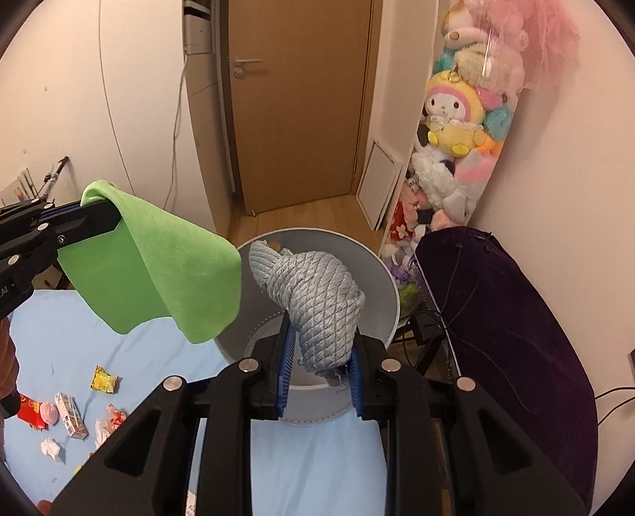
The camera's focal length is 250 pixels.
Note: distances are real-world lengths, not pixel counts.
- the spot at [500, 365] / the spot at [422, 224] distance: 19 in
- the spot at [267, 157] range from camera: 53 in
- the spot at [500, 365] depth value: 13 in
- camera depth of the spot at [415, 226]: 28 in
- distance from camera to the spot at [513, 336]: 15 in
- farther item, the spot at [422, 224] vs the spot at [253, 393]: The spot at [422, 224]
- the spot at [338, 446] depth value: 15 in
